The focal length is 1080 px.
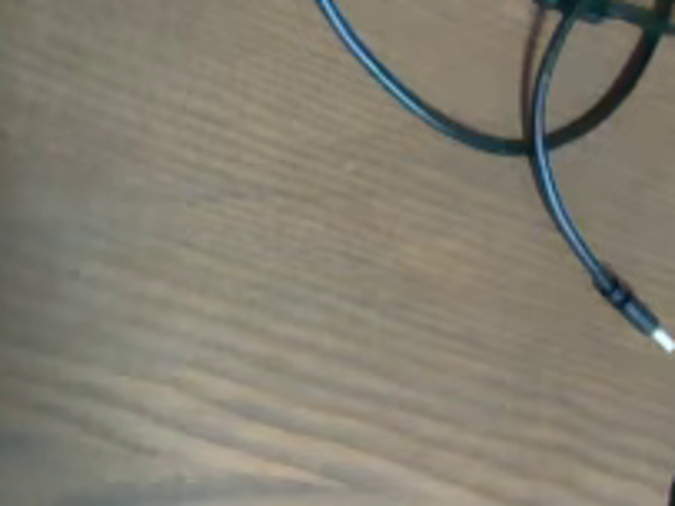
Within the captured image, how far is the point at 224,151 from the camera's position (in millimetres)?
317

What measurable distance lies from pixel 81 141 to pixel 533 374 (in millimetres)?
184

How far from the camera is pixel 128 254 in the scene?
30.3 centimetres

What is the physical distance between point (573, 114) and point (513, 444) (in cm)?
11.6

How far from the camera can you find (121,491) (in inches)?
12.19

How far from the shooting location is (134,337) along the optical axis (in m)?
0.307

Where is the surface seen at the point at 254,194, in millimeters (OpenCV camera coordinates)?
(-26, -18, 323)

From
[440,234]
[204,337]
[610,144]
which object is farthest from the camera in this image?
[610,144]

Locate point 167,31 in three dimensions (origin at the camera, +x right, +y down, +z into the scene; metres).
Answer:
(-0.049, -0.063, 0.302)

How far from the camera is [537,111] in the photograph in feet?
1.241

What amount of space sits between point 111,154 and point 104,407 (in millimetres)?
71

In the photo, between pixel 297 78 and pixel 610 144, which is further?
pixel 610 144

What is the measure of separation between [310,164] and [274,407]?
74 mm

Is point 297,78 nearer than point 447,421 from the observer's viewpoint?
Yes

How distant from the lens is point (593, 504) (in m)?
0.415

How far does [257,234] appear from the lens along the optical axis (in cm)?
32.6

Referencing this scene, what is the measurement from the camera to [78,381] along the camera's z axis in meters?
0.299

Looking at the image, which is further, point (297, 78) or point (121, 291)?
point (297, 78)

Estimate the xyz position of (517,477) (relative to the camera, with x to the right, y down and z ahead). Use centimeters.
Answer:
(5.9, 7.6, 39.3)

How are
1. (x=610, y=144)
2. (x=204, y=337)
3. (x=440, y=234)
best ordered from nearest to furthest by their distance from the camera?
(x=204, y=337) → (x=440, y=234) → (x=610, y=144)

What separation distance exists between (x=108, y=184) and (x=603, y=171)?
190mm

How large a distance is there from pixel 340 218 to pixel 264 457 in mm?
76

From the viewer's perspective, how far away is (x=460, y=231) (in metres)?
0.369
